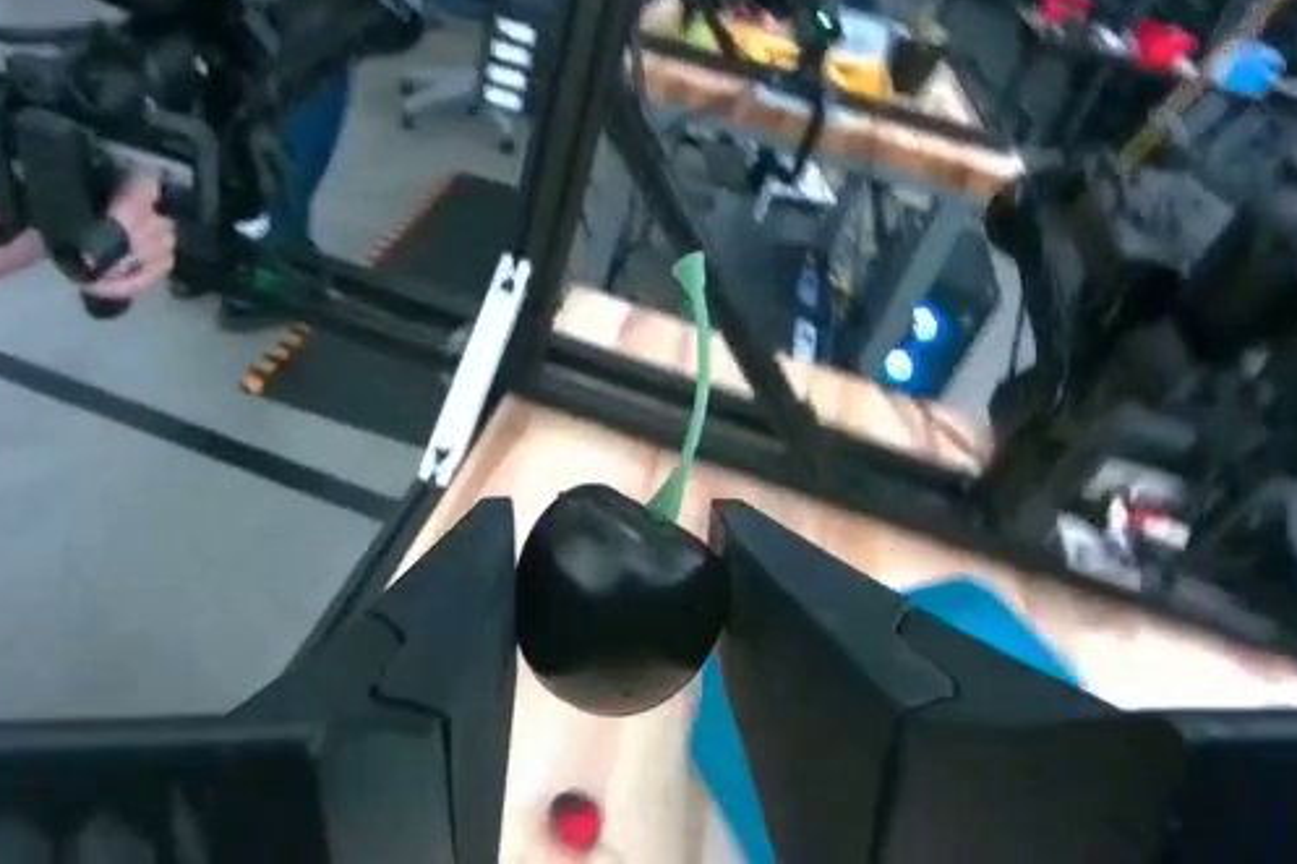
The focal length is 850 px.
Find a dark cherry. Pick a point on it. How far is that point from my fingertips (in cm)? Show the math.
Where the fingertips would meet: pixel (632, 534), depth ≈ 10.9 cm
Dark cherry: pixel (622, 580), depth ≈ 9.2 cm
Forward = object depth − fingertip depth = 9.2 − 10.9 = -1.7 cm
Right of the fingertips ≈ -0.3 cm
Down from the fingertips ≈ 0.2 cm
Distance = √(forward² + right² + down²) = √((-1.7)² + (-0.3)² + 0.2²) = 1.7 cm
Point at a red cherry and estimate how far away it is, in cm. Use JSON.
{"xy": [575, 813], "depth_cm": 35.7}
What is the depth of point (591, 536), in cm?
9.4
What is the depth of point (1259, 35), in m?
3.32
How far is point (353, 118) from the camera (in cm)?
314.8
